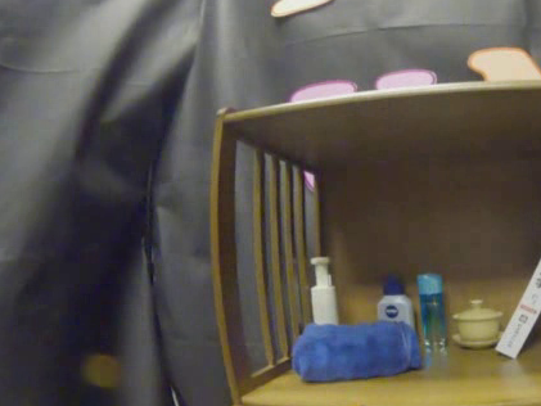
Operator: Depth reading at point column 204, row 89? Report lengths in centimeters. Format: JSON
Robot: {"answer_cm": 100}
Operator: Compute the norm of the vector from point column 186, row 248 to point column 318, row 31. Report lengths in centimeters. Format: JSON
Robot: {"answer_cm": 64}
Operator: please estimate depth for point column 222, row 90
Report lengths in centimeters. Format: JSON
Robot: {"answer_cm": 99}
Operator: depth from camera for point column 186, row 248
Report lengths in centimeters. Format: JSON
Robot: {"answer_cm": 91}
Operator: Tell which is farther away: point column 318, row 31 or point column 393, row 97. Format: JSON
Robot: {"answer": "point column 318, row 31"}
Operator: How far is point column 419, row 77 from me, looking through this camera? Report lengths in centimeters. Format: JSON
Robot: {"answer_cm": 84}
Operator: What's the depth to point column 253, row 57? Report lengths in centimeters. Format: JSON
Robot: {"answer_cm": 103}
